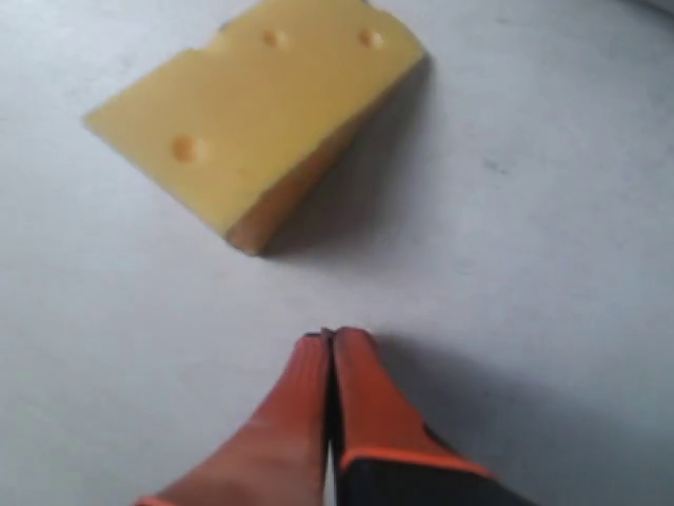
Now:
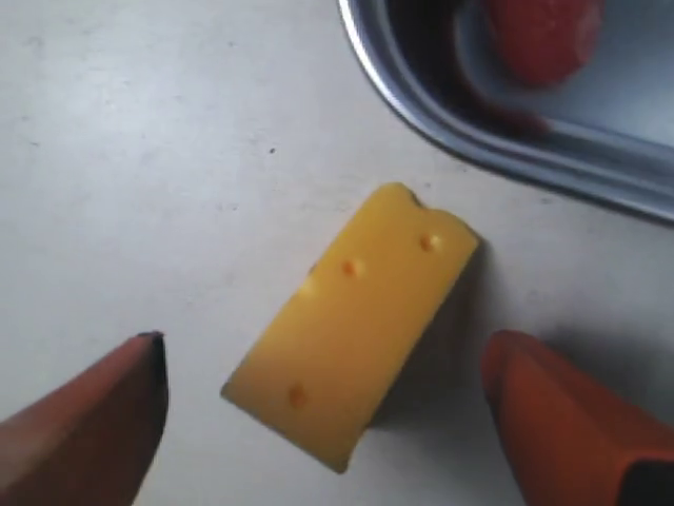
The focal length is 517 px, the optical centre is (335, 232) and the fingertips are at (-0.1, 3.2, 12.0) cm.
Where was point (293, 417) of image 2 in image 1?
[174, 169]
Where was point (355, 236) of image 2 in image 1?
[282, 6]
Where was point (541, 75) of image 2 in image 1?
out of view
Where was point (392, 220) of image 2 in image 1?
[330, 2]
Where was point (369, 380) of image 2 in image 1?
[276, 151]
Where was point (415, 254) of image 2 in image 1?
[352, 46]
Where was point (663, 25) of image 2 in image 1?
out of view
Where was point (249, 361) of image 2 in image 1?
[123, 97]
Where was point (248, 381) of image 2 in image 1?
[119, 117]
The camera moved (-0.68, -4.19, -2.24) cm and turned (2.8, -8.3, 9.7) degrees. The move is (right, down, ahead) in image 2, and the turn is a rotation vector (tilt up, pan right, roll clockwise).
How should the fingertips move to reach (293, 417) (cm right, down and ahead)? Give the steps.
Match in image 1: (174, 169)
Lens distortion: small
With the camera's turn undone = (174, 169) rotated by (-2.8, 8.3, -9.7) degrees = (247, 217)
Parallax in y = 217 - 417 = -200 px
Pixels from centre = 217 - 232 = -15 px
Depth = (focal length * move down - pixels from centre * move ahead) / parallax = (517 * (-4.19) - (-15) * (-2.24)) / (-200) = (-2166.23 - 33.6) / (-200) = -2199.83 / (-200) = 11.0 cm
Right of the camera = (x - centre x) * depth / focal length = (293 - 335) * 11.0 / 517 = -0.9 cm
Down from the camera = (y - centre y) * depth / focal length = (417 - 232) * 11.0 / 517 = 3.9 cm
From the fingertips = (right, down, depth) - fingertips = (-0.9, 3.9, 11.0) - (-0.1, 3.2, 12.0) = (-0.8, 0.7, -1.0) cm
Would the fingertips close on that exact spot? yes
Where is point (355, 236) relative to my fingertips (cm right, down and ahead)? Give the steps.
Match in image 1: (282, 6)
Lens distortion: small
With the camera's turn undone = (282, 6) rotated by (-2.8, 8.3, -9.7) degrees = (323, 43)
Parallax in y = 43 - 236 = -193 px
Pixels from centre = 43 - 232 = -189 px
Depth = (focal length * move down - pixels from centre * move ahead) / parallax = (517 * (-4.19) - (-189) * (-2.24)) / (-193) = (-2166.23 - 423.36) / (-193) = -2589.59 / (-193) = 13.4 cm
Right of the camera = (x - centre x) * depth / focal length = (355 - 335) * 13.4 / 517 = 0.5 cm
Down from the camera = (y - centre y) * depth / focal length = (236 - 232) * 13.4 / 517 = 0.1 cm
From the fingertips = (right, down, depth) - fingertips = (0.5, 0.1, 13.4) - (-0.1, 3.2, 12.0) = (0.6, -3.1, 1.4) cm
Would the fingertips close on that exact spot? no
